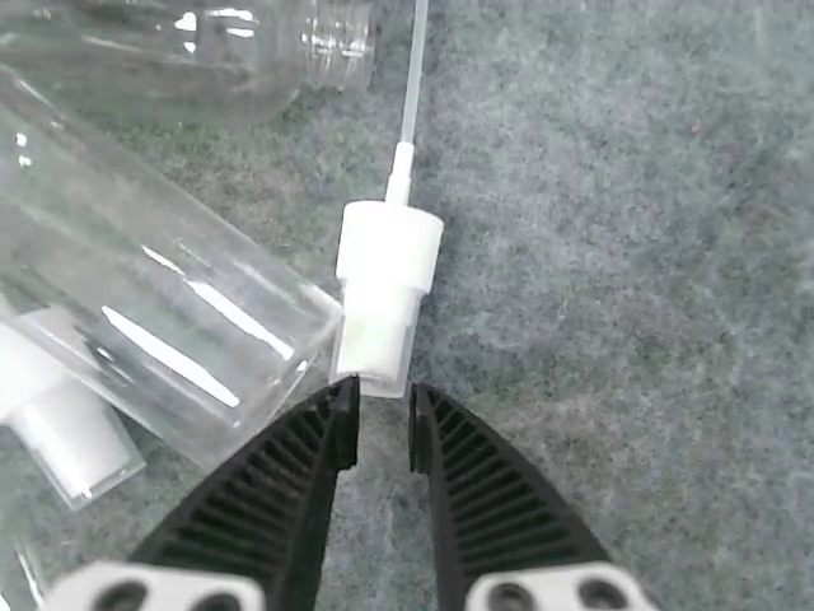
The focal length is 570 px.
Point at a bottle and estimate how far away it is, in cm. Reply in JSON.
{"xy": [199, 330], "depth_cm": 14.3}
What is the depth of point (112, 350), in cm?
14.3
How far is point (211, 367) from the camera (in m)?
0.142
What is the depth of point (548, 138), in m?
0.147
